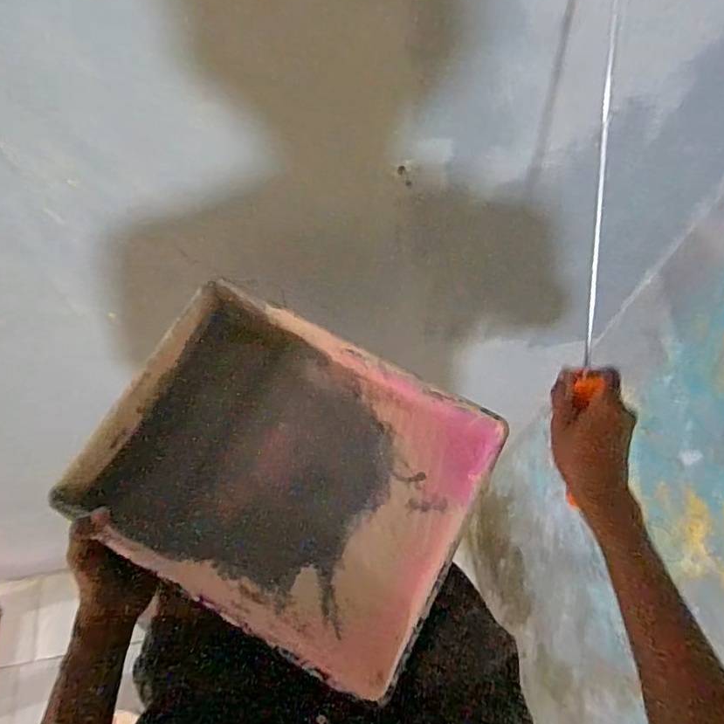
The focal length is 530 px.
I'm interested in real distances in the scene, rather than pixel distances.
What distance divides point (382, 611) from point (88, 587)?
27.0 centimetres

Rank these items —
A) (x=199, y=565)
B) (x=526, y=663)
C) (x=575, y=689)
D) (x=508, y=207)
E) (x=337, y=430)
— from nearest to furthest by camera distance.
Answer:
(x=199, y=565)
(x=337, y=430)
(x=508, y=207)
(x=575, y=689)
(x=526, y=663)

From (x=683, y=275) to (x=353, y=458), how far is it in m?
0.641

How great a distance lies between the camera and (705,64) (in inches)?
22.24

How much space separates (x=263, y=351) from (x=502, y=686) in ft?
1.336

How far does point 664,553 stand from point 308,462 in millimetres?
801

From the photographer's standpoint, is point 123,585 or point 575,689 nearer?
point 123,585

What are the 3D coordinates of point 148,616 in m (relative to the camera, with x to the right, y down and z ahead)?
(-0.209, 0.247, 0.521)

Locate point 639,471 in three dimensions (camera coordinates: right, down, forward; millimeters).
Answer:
(537, 211, 1041)

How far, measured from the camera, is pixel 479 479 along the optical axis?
0.512 m

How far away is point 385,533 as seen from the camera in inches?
20.72

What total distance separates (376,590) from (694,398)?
0.666m

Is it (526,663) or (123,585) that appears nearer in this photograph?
(123,585)

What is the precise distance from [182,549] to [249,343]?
0.224 meters

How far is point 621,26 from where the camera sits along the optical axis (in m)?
0.514

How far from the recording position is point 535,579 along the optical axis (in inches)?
66.75

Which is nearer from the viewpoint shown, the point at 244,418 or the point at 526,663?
the point at 244,418

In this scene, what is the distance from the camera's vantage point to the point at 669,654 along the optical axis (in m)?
0.403

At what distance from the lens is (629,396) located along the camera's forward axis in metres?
1.025

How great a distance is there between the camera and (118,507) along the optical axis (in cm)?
51.3

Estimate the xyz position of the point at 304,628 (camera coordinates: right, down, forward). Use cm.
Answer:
(-5.3, 24.1, 48.7)

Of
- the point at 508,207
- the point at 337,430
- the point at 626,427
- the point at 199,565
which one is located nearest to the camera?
the point at 626,427

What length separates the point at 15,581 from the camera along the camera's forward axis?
2.285 m
